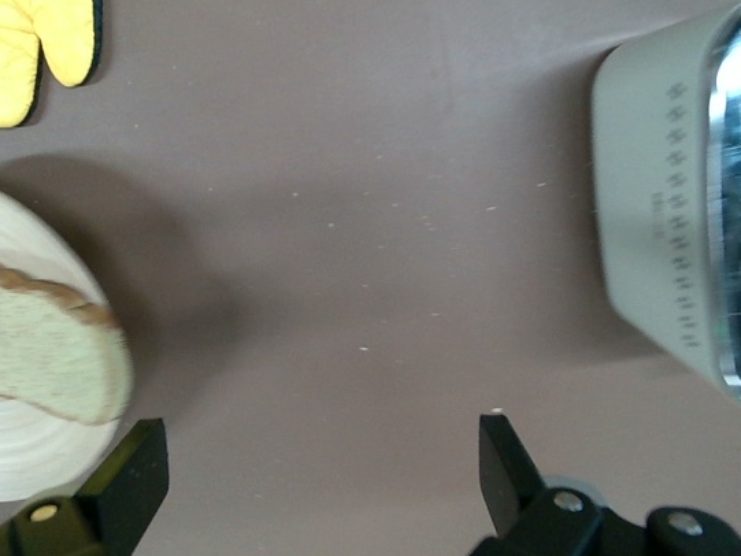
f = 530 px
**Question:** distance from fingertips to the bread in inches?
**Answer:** 12.9

